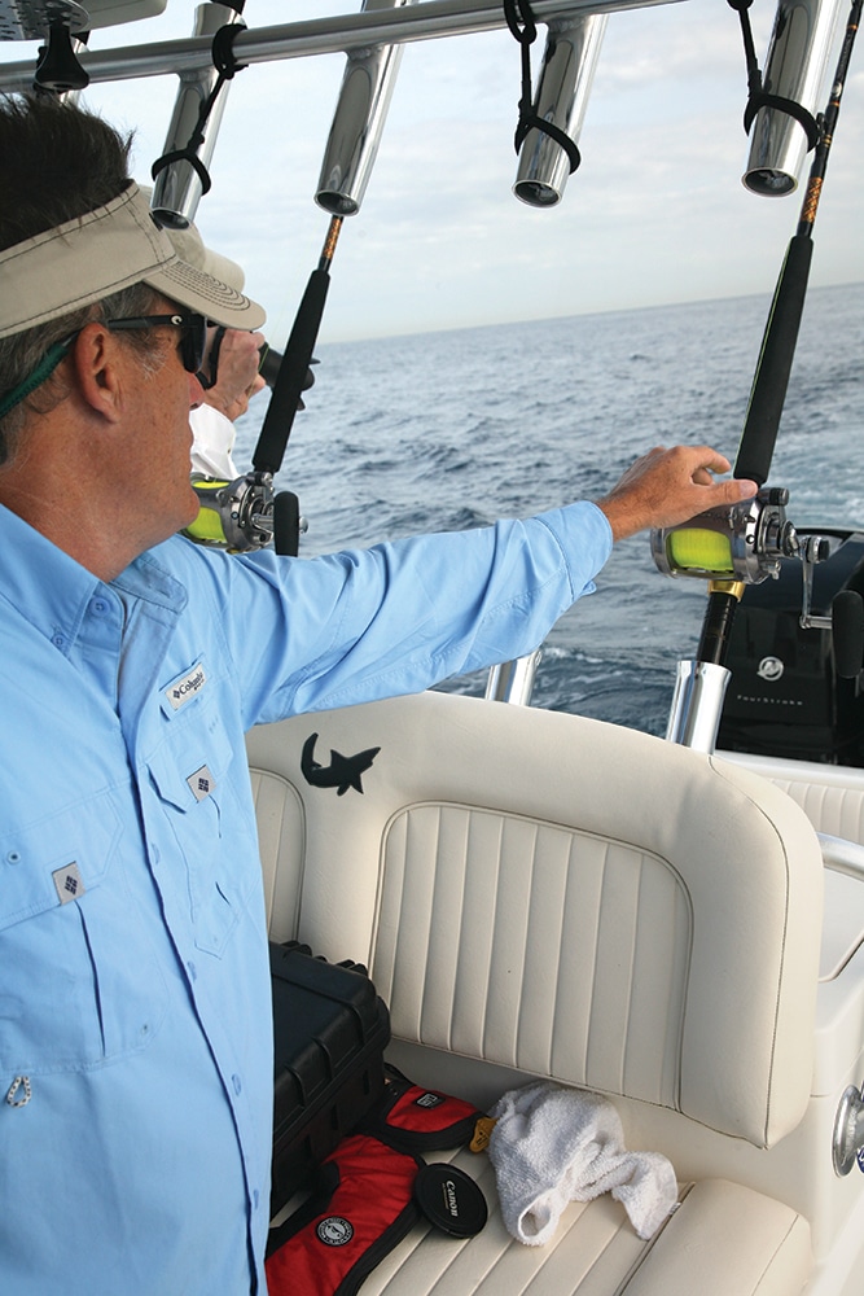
<question>0.2 ft of clearance, enough for the black rod grip at (775, 364)? True or false?</question>
<answer>True.</answer>
<question>How wide is the white towel, so I know how far to open the claw? Give it in feet. Tell me briefly.</question>
<answer>Something like 0.7 ft.</answer>
<question>Depth reading at the fishing reel at (731, 541)? Give it in feet. Tell me briefly.</question>
<answer>5.6 ft or so.</answer>
<question>Hey, how wide's the fishing rod at (292, 395)? Give it in feet. Tell me briefly.</question>
<answer>Just about 0.1 ft.</answer>
<question>Depth estimate for the fishing rod at (292, 395), please. Give it in feet. Tell me briefly.</question>
<answer>Depth: 7.3 ft.</answer>
